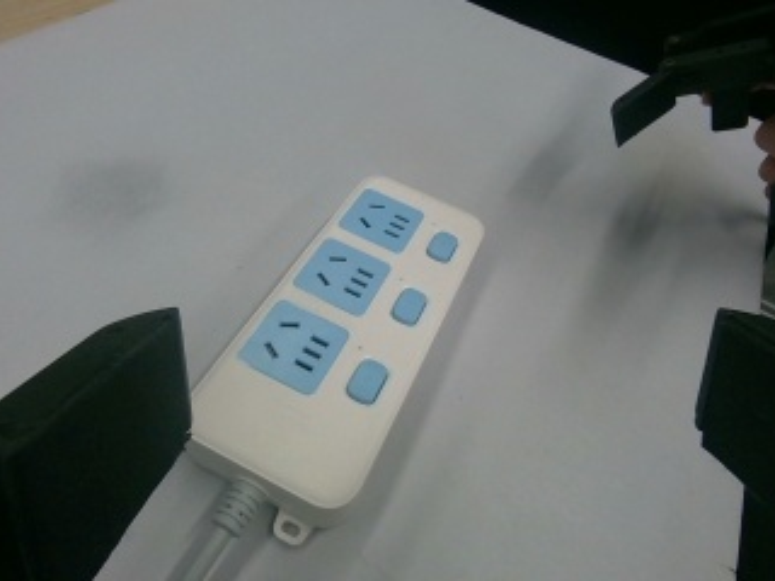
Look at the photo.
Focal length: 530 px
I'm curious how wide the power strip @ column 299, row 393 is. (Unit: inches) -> 2.7 in.
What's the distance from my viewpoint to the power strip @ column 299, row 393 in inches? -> 7.8 in.
